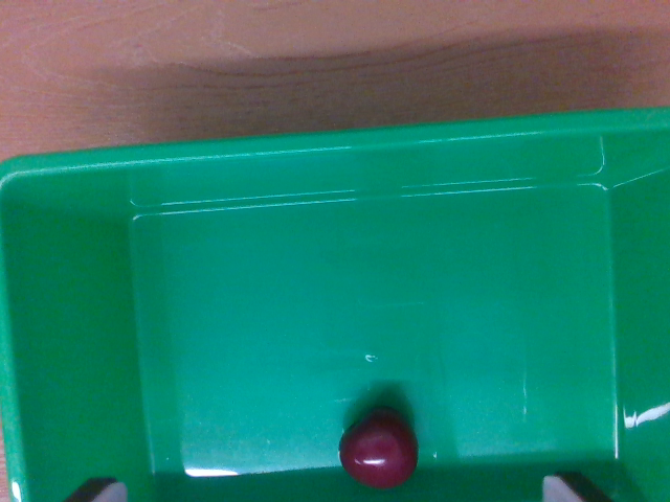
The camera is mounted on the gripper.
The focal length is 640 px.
The depth of the red fruit seen at x=378, y=449 is 422 mm.
Looking through the camera, the glossy green plastic bin seen at x=213, y=300 is about 469 mm away.
The span of the red fruit seen at x=378, y=449 from edge to edge is 50 mm.
